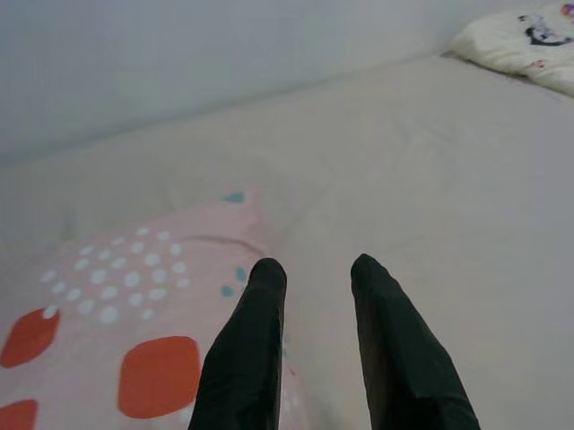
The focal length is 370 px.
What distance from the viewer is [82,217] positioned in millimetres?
566

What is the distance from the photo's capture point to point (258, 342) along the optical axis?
0.225ft

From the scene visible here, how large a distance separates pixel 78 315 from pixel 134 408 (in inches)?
3.68

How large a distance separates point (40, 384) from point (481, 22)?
1.166 meters

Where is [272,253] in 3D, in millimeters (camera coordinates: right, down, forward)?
(-24, 54, 496)

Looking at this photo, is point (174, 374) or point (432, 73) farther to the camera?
point (432, 73)

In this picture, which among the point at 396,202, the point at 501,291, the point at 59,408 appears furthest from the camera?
the point at 396,202

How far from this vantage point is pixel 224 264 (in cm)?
35.7

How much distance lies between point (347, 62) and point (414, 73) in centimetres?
17.5

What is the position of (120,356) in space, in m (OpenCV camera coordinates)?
(-0.125, 0.105, 0.269)

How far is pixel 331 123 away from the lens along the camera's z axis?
2.509 ft

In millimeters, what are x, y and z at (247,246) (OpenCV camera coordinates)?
(-46, 35, 390)

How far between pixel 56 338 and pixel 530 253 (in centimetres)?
54.6

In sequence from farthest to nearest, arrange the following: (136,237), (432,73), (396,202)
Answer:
(432,73) → (396,202) → (136,237)

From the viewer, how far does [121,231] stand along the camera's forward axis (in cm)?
36.6

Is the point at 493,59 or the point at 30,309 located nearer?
the point at 30,309

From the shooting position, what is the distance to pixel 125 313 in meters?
0.295

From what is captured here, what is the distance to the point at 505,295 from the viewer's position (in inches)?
17.38

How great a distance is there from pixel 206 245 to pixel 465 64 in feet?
2.930

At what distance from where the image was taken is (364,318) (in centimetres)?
8.5

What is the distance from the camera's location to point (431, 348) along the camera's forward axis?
0.221 ft

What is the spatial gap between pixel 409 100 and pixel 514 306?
53.1 cm

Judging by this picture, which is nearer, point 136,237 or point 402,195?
point 136,237
